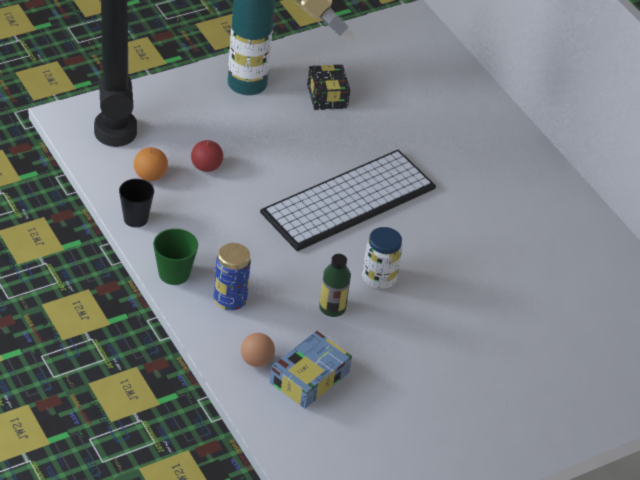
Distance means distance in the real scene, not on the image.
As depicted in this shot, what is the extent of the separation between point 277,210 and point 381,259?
0.285 meters

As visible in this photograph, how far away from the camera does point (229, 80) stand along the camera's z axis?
403.2 centimetres

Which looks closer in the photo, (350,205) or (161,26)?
(350,205)

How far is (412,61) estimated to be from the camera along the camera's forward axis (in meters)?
4.163

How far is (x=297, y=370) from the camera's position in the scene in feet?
11.221

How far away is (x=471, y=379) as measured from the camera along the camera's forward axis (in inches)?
138.17

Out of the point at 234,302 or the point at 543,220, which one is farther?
the point at 543,220

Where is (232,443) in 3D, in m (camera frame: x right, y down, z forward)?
(-0.215, 0.499, 4.534)

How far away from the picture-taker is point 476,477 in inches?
131.69

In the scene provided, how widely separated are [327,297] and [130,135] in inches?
24.00

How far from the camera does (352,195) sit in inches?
150.06

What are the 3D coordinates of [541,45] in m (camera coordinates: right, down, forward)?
(0.471, -0.414, 3.934)

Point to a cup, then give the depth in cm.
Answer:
[175, 255], 363.9 cm

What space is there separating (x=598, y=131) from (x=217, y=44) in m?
2.015

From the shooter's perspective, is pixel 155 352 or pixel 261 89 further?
pixel 155 352

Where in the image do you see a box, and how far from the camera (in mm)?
[310, 369], 3425 mm

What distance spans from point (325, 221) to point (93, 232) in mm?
1396

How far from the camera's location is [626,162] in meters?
3.781

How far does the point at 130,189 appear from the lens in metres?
3.706
